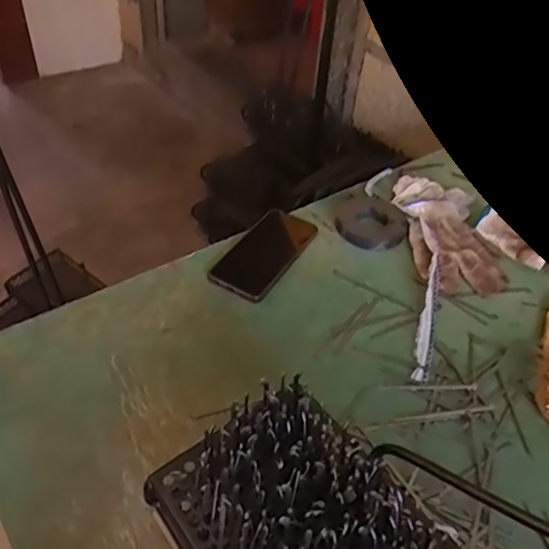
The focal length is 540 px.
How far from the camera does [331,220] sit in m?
0.78

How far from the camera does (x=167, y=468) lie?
39.6cm

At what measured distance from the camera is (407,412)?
0.54 m

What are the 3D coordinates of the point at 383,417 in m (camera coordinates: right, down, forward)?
(0.109, 0.142, 0.537)

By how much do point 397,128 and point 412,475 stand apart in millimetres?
1051

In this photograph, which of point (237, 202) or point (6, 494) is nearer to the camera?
point (6, 494)

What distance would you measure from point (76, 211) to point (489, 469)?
5.084 ft

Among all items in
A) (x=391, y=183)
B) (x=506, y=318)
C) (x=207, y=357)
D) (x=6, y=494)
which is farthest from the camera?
(x=391, y=183)

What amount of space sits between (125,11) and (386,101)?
154.2cm

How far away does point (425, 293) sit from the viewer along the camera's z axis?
65.6cm

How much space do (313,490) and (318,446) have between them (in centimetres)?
2.9

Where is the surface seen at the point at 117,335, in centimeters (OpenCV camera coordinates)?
(-16.8, 6.5, 58.0)

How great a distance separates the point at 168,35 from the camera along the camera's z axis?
7.281ft

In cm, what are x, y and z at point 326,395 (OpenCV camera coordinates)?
(5.2, 12.3, 54.8)

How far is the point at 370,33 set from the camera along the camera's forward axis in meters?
1.34

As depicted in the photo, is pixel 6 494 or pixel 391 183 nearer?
pixel 6 494

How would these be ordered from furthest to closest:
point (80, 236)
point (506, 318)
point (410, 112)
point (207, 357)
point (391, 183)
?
point (80, 236) → point (410, 112) → point (391, 183) → point (506, 318) → point (207, 357)

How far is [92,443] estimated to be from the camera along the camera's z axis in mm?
488

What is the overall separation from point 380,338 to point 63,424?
1.122 feet

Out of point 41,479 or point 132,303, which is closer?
point 41,479

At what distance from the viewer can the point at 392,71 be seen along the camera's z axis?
4.442 feet

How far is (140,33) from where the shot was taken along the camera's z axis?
2.38 meters

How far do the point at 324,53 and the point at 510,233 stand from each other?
0.74 metres
